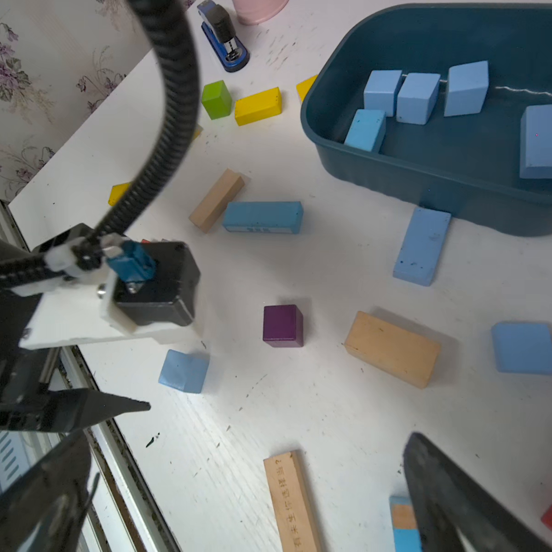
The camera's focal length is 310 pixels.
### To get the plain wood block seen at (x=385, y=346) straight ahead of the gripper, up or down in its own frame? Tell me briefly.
Move the gripper down.

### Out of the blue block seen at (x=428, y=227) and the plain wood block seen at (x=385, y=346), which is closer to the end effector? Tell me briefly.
The plain wood block, it's closer.

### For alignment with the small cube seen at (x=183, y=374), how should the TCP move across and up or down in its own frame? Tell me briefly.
You'd move 6.0 cm to the left and 11.4 cm down.

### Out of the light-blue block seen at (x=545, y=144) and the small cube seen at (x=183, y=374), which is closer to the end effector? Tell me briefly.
The small cube, it's closer.

